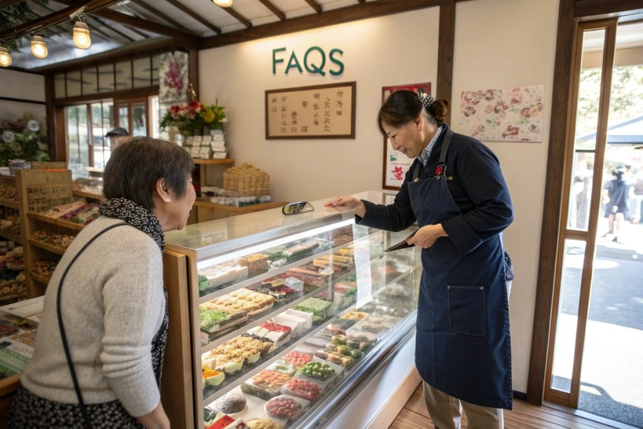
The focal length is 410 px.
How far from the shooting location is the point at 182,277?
4.09 feet

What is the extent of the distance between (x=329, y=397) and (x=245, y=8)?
11.5 ft

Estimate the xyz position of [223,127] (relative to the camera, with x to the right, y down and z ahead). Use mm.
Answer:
(-1101, -971, 4547)

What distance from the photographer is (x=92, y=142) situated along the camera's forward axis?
271 inches

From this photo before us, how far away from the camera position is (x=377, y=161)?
3625 mm

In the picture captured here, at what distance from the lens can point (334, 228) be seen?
7.22 ft

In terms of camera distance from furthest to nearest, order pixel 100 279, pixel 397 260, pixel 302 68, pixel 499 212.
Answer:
pixel 302 68
pixel 397 260
pixel 499 212
pixel 100 279

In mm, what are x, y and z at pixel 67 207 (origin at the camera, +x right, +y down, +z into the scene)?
(-2488, -68, 3975)

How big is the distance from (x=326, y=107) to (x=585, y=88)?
205cm

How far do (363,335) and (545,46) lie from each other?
2.32m

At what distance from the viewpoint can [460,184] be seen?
6.10 ft

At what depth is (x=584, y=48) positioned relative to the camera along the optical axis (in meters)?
2.80

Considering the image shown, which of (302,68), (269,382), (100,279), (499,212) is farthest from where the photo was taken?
(302,68)

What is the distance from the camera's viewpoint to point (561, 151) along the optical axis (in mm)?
2773

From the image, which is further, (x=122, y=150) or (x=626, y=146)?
(x=626, y=146)

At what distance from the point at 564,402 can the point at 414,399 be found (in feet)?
3.70

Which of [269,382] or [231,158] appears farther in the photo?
[231,158]

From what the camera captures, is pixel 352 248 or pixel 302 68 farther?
pixel 302 68

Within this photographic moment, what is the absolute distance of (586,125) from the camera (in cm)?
284

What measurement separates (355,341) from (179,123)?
314 cm

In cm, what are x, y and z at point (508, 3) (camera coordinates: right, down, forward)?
(133, -150, 288)

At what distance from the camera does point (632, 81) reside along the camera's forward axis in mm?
2822

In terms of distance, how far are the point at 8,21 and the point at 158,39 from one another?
1.63 metres
